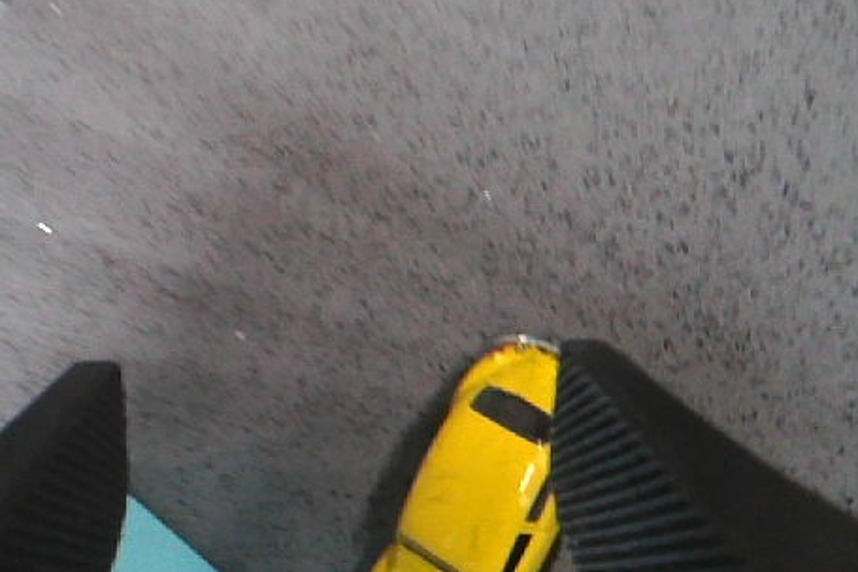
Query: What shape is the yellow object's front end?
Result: The front end of the yellow object is rounded.
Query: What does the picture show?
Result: A yellow toy car sits on a speckled grey surface near two black ridged gripper fingers, with a teal item at the lower left.
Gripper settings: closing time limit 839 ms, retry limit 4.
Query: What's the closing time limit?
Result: The closing time limit is 839 ms.
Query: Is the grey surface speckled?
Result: Yes, the grey surface has dark specks.
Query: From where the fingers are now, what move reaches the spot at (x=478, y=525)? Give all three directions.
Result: 1.5 in to the right, 4.9 in down, 5.1 in forward
